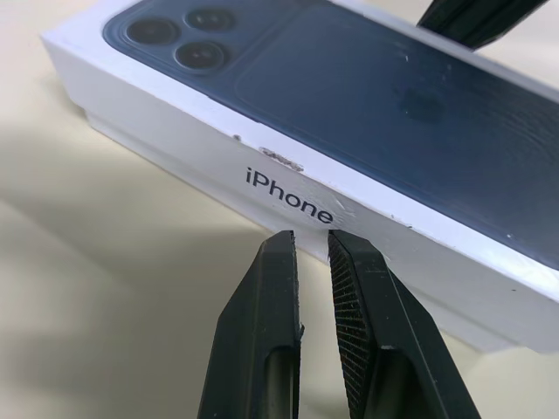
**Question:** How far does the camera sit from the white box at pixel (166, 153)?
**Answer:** 11.6 cm

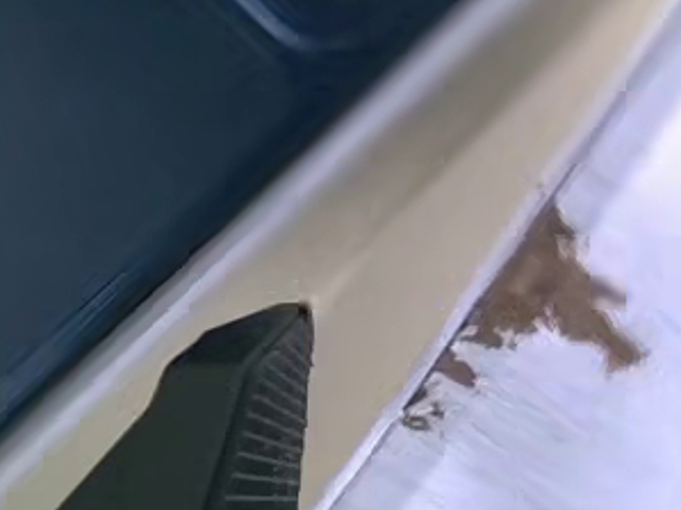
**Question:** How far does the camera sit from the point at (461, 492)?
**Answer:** 17.8 cm

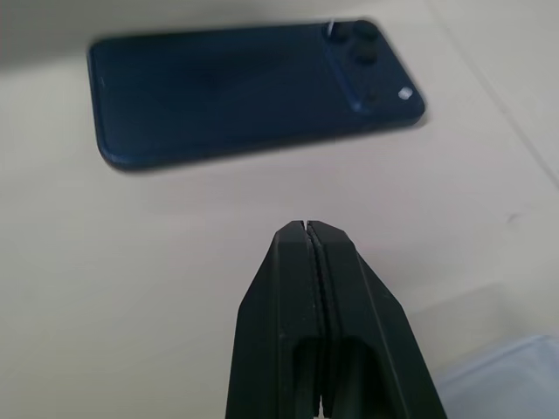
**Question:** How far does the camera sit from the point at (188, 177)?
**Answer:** 16.0 cm

